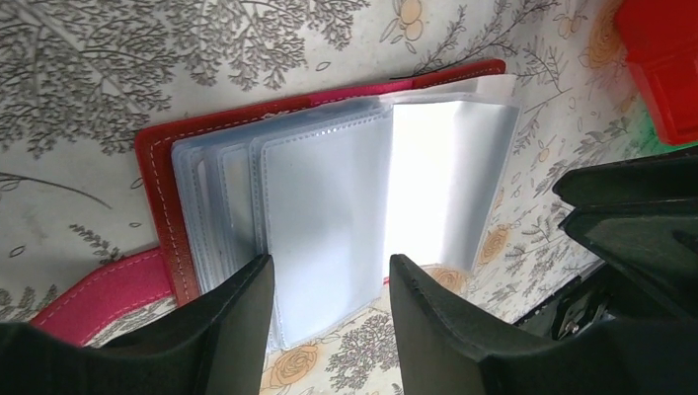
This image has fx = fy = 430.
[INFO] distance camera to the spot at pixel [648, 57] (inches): 8
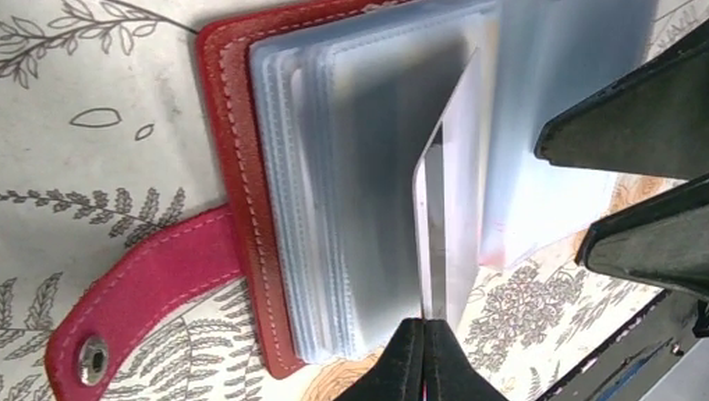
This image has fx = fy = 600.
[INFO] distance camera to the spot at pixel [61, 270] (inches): 5
